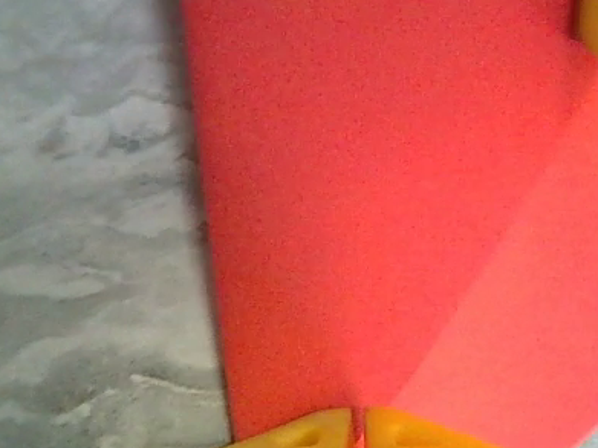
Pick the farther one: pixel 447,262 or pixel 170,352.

For pixel 447,262 versus pixel 170,352, the deeper object is pixel 447,262.

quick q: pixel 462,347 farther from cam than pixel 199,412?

Yes.

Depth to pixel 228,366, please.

The picture puts pixel 228,366 at a depth of 75 millimetres.

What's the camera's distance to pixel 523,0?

Measured from the camera, pixel 523,0 is 90 millimetres away.

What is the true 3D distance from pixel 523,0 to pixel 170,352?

The Euclidean distance from pixel 523,0 to pixel 170,352 measures 73 millimetres.

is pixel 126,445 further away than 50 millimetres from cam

Yes.

